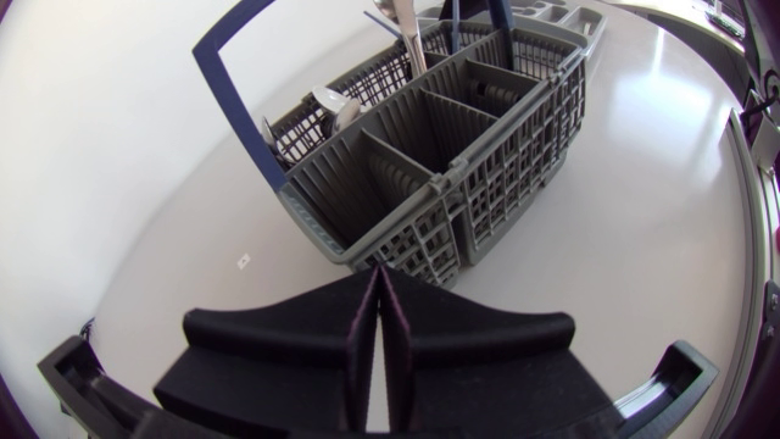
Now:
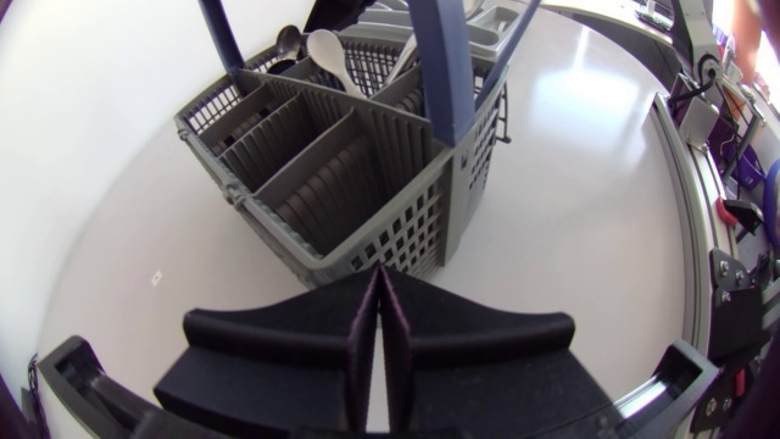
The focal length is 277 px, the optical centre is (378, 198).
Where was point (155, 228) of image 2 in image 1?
[241, 212]
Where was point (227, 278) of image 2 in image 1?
[318, 265]
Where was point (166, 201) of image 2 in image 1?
[253, 187]
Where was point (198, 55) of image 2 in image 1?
[279, 47]
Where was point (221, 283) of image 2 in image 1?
[311, 269]
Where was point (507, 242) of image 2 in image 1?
[588, 249]
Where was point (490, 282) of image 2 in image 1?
[570, 287]
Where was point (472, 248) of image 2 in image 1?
[556, 252]
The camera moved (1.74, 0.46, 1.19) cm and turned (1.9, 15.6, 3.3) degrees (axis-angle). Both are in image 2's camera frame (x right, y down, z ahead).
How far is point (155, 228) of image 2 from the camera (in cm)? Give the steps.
Same point in image 1: (241, 212)
Lens distortion: too large to triangulate
Estimated depth ≈ 27.8 cm
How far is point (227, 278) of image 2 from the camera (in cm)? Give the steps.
Same point in image 1: (318, 265)
Lens distortion: too large to triangulate
Estimated depth ≈ 21.8 cm
